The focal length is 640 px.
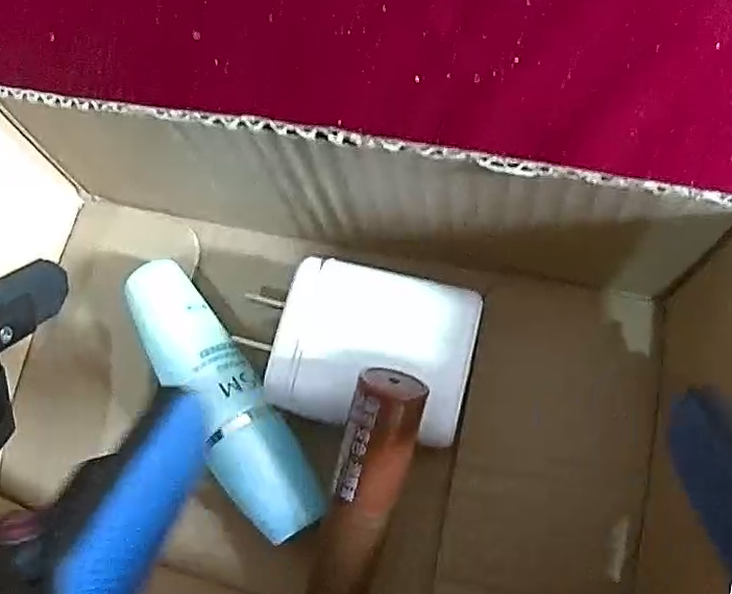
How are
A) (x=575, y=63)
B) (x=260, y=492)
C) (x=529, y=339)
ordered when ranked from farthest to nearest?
1. (x=575, y=63)
2. (x=529, y=339)
3. (x=260, y=492)

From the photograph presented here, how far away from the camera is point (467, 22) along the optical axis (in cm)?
20.7

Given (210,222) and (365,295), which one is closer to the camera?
(365,295)

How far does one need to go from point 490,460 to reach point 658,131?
11.8 centimetres

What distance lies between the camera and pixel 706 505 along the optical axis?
8.6 cm

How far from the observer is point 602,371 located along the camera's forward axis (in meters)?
0.172

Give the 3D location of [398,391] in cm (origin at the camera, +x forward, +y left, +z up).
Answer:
(13.9, -0.7, -2.1)

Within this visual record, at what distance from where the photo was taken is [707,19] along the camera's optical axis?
0.194 metres

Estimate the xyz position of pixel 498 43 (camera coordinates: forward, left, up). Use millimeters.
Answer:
(203, -45, 87)

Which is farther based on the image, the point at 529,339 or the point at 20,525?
the point at 529,339

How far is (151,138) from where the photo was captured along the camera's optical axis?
153mm

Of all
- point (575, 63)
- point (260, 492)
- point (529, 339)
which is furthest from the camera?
point (575, 63)

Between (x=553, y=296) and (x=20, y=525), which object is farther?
(x=553, y=296)

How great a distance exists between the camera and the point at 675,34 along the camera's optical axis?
0.195 m

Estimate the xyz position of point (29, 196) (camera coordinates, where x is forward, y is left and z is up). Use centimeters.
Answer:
(18.4, 10.9, 2.9)

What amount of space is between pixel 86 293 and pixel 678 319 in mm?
184

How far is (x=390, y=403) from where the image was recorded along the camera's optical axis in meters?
0.137

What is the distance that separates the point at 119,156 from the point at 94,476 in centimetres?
11.0

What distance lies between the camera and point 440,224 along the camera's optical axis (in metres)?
0.158

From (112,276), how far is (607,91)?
0.176m

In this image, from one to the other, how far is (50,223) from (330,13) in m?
0.124

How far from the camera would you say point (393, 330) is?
0.521 feet

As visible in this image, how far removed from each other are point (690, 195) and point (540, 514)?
0.096 meters
